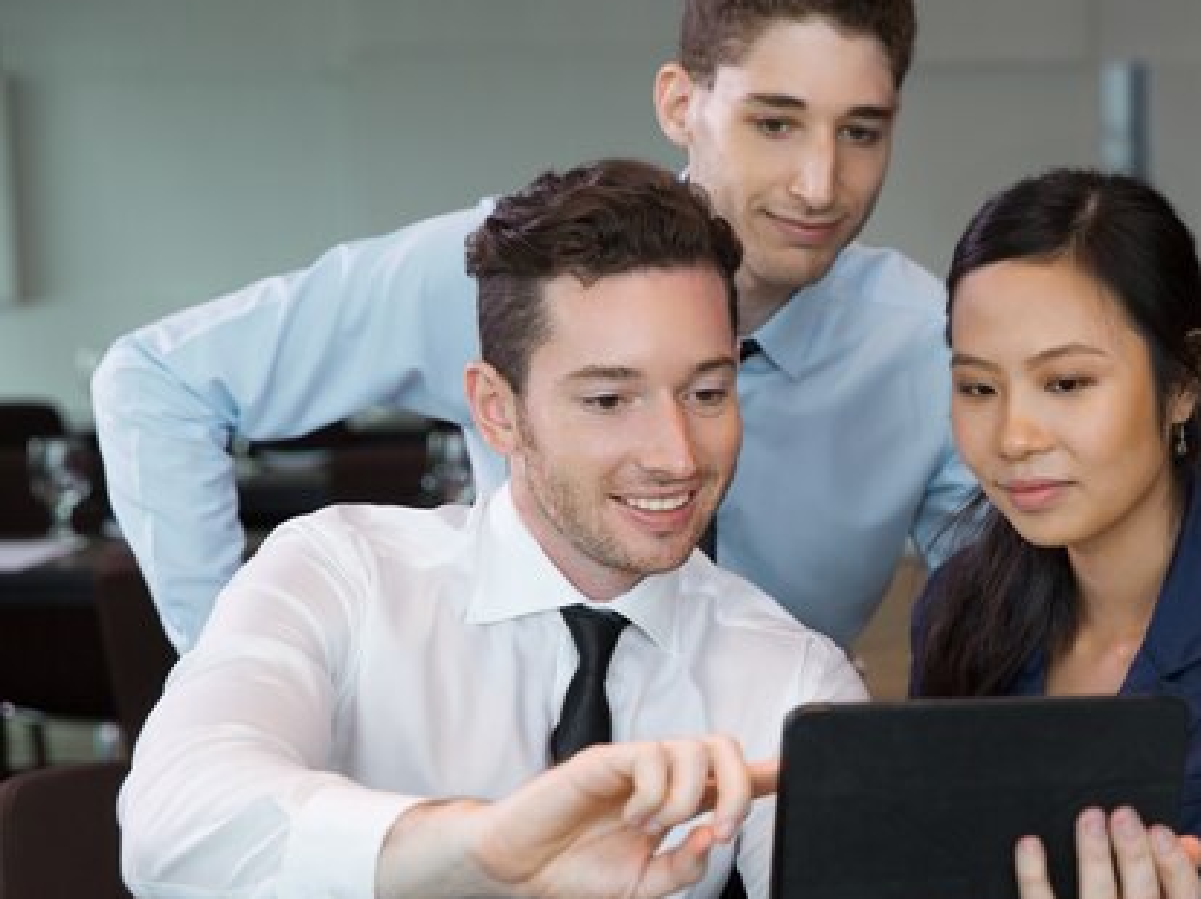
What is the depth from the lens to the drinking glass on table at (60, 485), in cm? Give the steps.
Edges: (56, 436), (68, 546)
True size parallel to the image plane ≈ 19.9 cm
Size in the image = √((68 - 56)² + (546 - 436)²) = 111 px
Focal length ≈ 2610 px
Depth = focal length · true size / size in the image = 2610 · 19.9 / 111 = 467.9 cm
